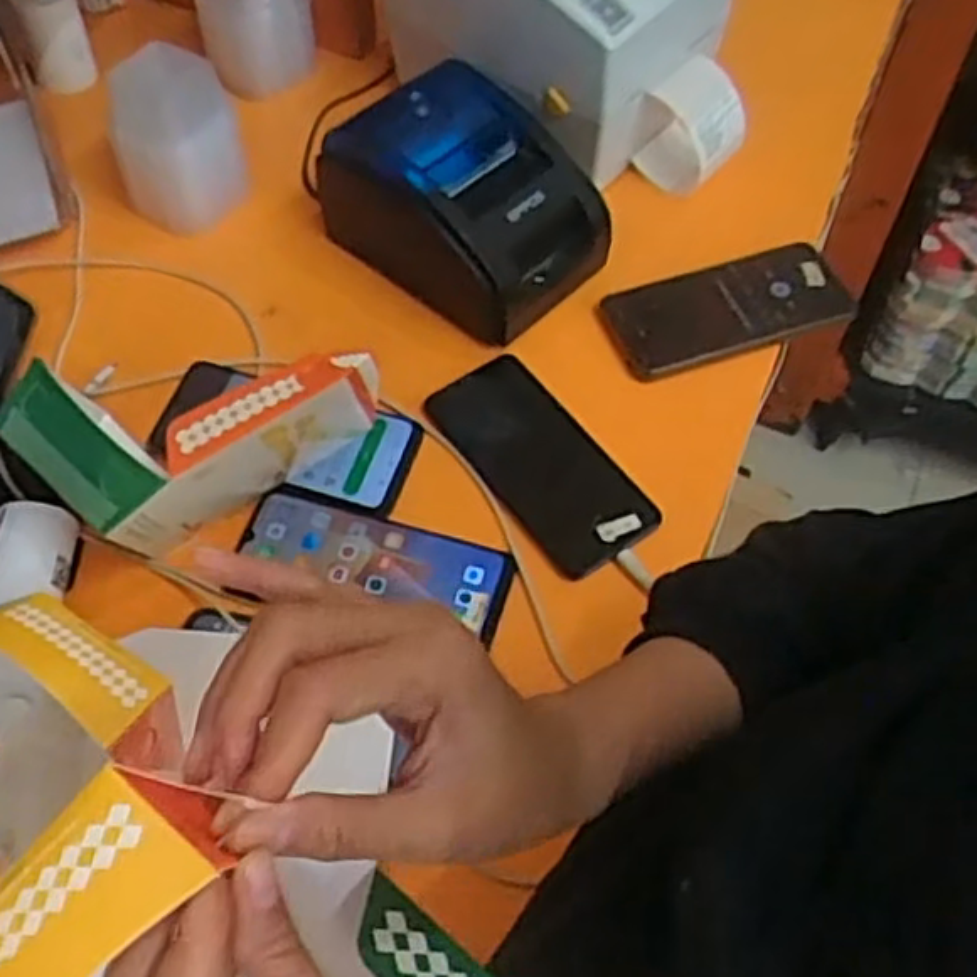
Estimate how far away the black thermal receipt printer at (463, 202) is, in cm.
73.6
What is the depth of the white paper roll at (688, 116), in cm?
80.0
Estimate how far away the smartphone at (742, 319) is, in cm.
73.4
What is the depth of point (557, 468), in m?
0.667
